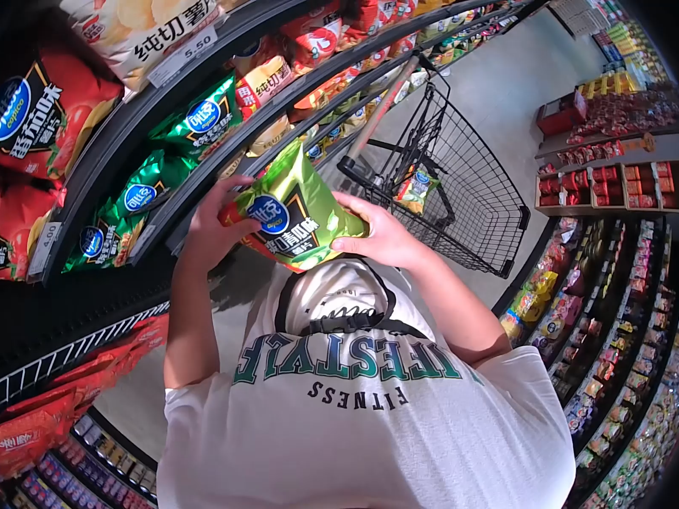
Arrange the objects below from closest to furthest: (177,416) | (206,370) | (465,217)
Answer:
(177,416) < (206,370) < (465,217)

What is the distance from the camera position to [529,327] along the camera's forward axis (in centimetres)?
136.1

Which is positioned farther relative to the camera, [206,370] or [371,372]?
[206,370]

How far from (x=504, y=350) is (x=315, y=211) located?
36.2 centimetres

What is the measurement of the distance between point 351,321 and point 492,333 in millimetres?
230

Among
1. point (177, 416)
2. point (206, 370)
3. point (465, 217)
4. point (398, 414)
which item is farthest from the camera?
point (465, 217)

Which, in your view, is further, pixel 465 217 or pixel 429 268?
pixel 465 217

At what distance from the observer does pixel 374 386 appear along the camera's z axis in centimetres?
23.5

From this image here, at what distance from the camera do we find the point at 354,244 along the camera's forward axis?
1.138ft

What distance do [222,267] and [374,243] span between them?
1110 millimetres

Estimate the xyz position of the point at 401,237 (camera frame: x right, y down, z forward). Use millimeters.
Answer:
(87, -25, 361)

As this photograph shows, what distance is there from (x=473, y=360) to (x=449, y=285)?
13.6 cm

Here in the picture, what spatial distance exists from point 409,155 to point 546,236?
1779mm

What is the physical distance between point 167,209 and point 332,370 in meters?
0.457

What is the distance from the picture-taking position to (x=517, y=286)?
1560mm

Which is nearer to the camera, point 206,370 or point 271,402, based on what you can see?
point 271,402

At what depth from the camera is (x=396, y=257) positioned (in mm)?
355

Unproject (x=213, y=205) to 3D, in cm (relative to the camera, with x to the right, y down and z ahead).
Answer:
(-15.7, -6.4, 29.8)

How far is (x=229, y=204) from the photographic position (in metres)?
0.312

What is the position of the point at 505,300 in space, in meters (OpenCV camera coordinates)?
(1.153, 0.298, 1.524)

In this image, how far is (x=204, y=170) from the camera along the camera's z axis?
0.459 meters

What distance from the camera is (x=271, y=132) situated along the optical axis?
1.970ft

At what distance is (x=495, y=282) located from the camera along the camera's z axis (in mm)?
1629
